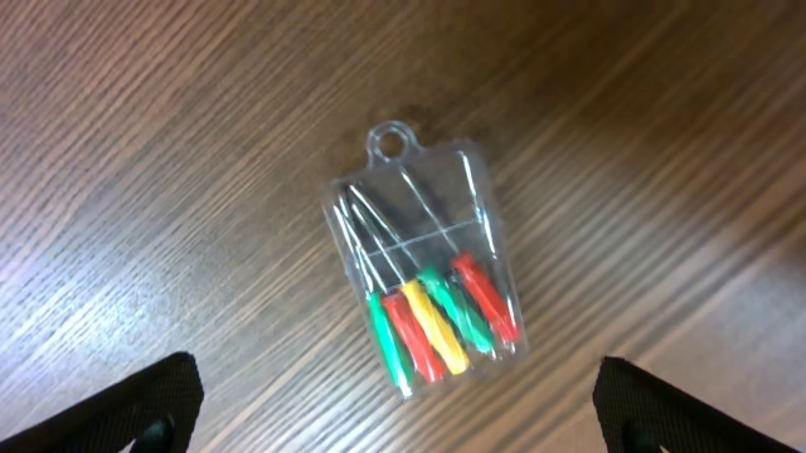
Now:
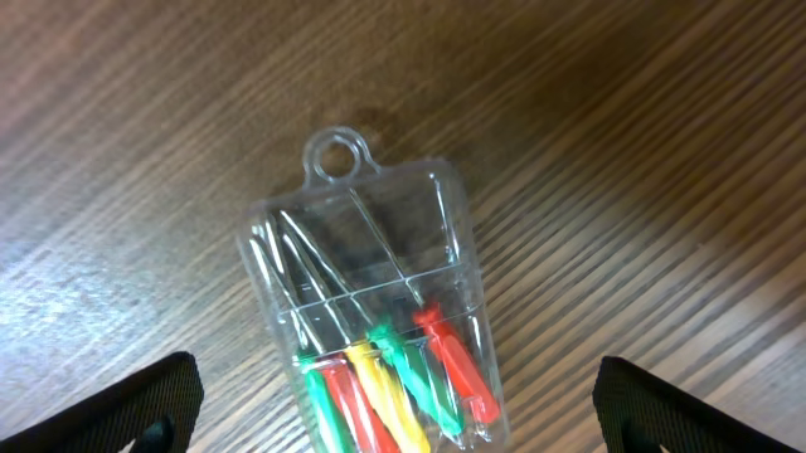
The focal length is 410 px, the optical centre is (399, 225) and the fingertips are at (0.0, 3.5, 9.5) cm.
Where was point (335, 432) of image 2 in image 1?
[394, 349]
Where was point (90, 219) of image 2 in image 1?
[208, 200]
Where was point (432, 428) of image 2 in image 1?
[469, 347]
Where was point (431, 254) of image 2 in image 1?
[462, 214]
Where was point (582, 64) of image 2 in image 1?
[570, 61]
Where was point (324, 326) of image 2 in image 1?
[384, 270]
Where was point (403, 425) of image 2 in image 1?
[448, 345]
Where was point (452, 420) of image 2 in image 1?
[484, 340]
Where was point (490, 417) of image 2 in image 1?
[514, 337]
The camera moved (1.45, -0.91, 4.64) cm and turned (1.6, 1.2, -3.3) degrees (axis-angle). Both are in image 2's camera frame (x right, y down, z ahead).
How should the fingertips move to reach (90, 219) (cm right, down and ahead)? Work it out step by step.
Same point in image 1: (208, 200)
Lens distortion: small
Corrected for the turn = (208, 200) rotated by (-1.6, -1.2, 3.3) degrees = (199, 200)
Disparity in x = 199 - 90 = 109 px
Pixels from centre = 199 - 399 = -200 px
Depth = (focal length * move right - pixels from centre * move ahead) / disparity = (410 * 1.45 - (-200) * 4.64) / 109 = (594.5 - (-928)) / 109 = 1522.5 / 109 = 14.0 cm
Right of the camera = (x - centre x) * depth / focal length = (90 - 399) * 14.0 / 410 = -10.6 cm
Down from the camera = (y - centre y) * depth / focal length = (219 - 225) * 14.0 / 410 = -0.2 cm
Offset = (right, down, depth) - fingertips = (-10.6, -0.2, 14.0) - (0.0, 3.5, 9.5) = (-10.6, -3.7, 4.5) cm
Is that point where the fingertips would close? no
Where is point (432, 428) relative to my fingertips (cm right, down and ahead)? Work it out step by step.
Same point in image 1: (469, 347)
Lens distortion: small
Corrected for the turn = (469, 347) rotated by (-1.6, -1.2, 3.3) degrees = (453, 363)
Disparity in y = 363 - 428 = -65 px
Pixels from centre = 363 - 225 = 138 px
Depth = (focal length * move down - pixels from centre * move ahead) / disparity = (410 * (-0.91) - 138 * 4.64) / (-65) = (-373.1 - 640.32) / (-65) = -1013.42 / (-65) = 15.6 cm
Right of the camera = (x - centre x) * depth / focal length = (432 - 399) * 15.6 / 410 = 1.3 cm
Down from the camera = (y - centre y) * depth / focal length = (428 - 225) * 15.6 / 410 = 7.7 cm
Offset = (right, down, depth) - fingertips = (1.3, 7.7, 15.6) - (0.0, 3.5, 9.5) = (1.3, 4.2, 6.1) cm
Is that point where the fingertips would close? no
